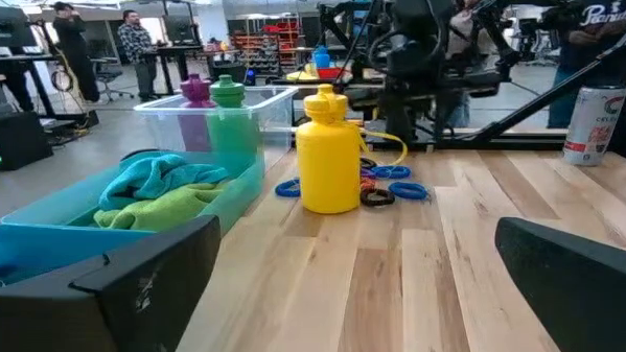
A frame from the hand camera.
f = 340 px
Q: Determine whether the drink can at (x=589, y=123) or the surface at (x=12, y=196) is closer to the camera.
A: drink can at (x=589, y=123)
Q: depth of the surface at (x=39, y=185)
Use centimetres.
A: 235
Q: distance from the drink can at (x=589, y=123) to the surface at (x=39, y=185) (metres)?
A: 2.96
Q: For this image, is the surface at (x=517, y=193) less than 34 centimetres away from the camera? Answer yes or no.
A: No.
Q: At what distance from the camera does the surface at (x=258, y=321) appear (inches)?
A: 13
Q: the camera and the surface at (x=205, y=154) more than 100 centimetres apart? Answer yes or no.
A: No.
